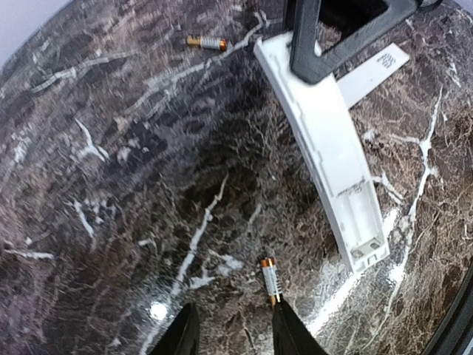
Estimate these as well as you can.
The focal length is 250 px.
1. If the gripper moves 40 cm in the direction it points, is it still short of the battery at (204, 42), or not?
A: Yes B: No
B
2. How far do you have to raise or lower the gripper, in its own frame, to point straight at the battery at (204, 42)?
A: up: 12.0 cm B: down: 12.0 cm
A
3. The battery at (204, 42) sideways from the fingers: how far?
A: right: 3.1 cm B: left: 3.1 cm
B
